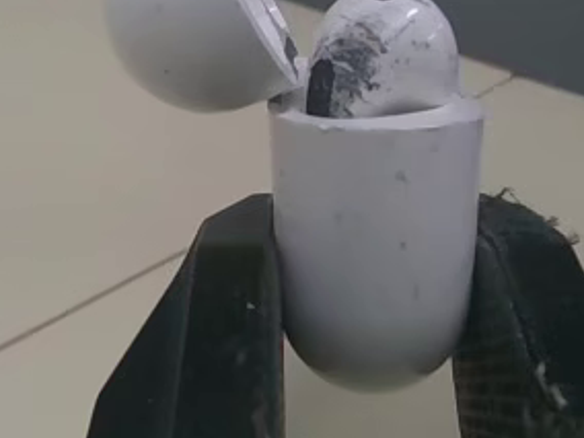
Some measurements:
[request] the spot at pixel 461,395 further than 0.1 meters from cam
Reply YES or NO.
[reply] NO
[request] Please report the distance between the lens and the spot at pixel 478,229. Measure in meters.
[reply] Roughly 0.081 meters
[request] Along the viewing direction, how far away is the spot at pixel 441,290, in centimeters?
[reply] Roughly 7.6 centimeters
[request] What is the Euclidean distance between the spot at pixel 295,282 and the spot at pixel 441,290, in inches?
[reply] Roughly 0.5 inches
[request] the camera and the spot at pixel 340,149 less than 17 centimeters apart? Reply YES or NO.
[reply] YES
